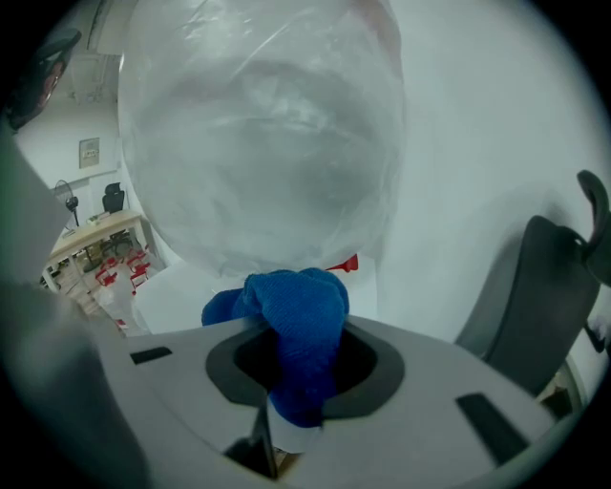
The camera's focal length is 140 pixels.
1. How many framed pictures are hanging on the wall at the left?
There is one framed picture on the wall.
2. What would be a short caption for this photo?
Gripper holding a blue cloth in an office
3. Checking: how far is point column 397, row 295 from my camera right now? Round it. Say it as you would aloud.
ten inches
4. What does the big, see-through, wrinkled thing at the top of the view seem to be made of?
Clear plastic
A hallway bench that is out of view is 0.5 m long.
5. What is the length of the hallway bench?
0.5 m
